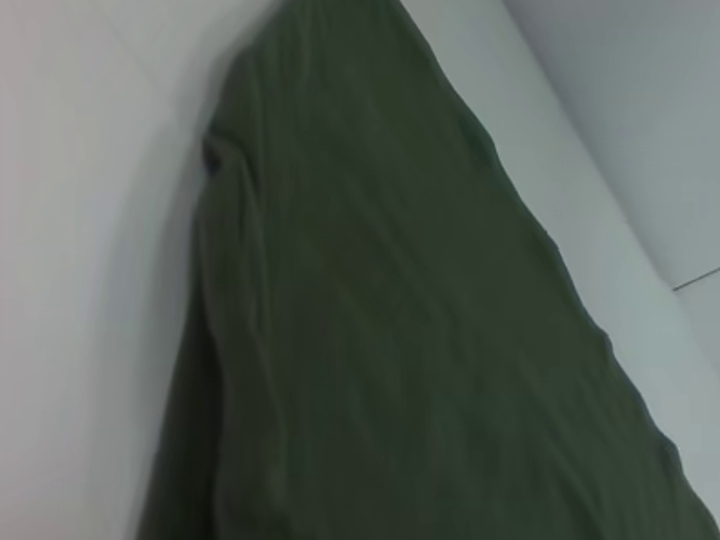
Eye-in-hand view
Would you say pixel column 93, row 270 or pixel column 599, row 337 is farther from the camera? pixel column 599, row 337
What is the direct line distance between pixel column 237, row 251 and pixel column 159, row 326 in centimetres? 4.3 centimetres
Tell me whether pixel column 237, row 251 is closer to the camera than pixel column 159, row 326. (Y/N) N
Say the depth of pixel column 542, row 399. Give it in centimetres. 46.3 centimetres
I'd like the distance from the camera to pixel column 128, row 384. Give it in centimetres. 22.6 centimetres
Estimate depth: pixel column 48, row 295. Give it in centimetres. 21.7 centimetres
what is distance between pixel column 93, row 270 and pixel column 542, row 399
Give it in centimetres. 26.9 centimetres
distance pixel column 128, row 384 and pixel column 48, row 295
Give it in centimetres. 2.4 centimetres
